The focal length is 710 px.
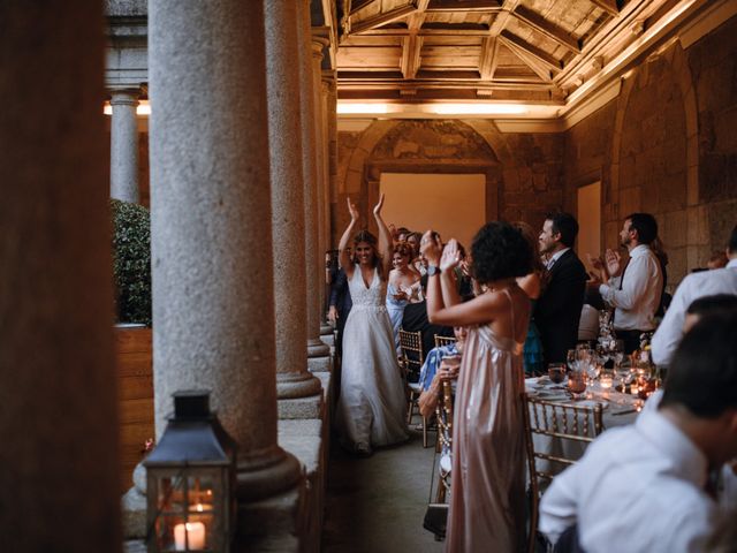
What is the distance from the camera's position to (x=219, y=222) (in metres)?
2.14

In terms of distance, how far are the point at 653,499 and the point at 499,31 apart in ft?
42.7

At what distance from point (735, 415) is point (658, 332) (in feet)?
6.64

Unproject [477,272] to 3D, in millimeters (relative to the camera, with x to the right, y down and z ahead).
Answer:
(461, -17, 3020)

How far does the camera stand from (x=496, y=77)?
570 inches

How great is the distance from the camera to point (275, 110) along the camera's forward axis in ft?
13.2

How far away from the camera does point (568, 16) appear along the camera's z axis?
475 inches

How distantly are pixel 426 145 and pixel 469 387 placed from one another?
41.4 ft

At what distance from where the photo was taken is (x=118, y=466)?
1064mm

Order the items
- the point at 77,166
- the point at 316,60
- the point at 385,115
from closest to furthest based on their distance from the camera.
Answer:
the point at 77,166 < the point at 316,60 < the point at 385,115

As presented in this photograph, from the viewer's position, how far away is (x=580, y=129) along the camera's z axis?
1423 cm

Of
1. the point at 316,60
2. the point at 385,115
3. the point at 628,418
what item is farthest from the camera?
the point at 385,115

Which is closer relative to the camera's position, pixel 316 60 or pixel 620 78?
pixel 316 60

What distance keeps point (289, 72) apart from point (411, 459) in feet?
10.0

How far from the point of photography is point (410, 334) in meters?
6.43

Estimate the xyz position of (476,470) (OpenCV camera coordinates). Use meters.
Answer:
(0.44, 0.79, 2.89)

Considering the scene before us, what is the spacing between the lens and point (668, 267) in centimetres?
1020

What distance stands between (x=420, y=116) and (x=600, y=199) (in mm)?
4137

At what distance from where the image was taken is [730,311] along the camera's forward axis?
4.38 ft

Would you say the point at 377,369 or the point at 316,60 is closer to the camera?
the point at 377,369

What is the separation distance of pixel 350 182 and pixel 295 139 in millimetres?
10841

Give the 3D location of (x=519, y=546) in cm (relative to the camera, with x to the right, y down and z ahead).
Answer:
(63, 112, 296)
